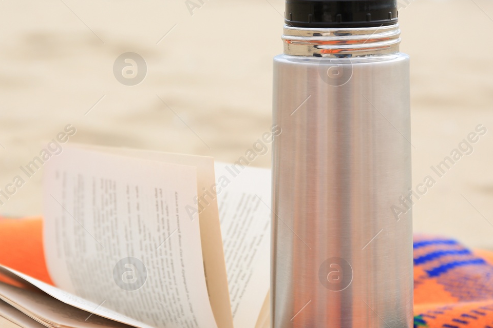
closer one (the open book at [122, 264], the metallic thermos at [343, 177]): metallic thermos
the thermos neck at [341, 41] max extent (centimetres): 5.9
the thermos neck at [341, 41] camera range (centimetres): 57.6
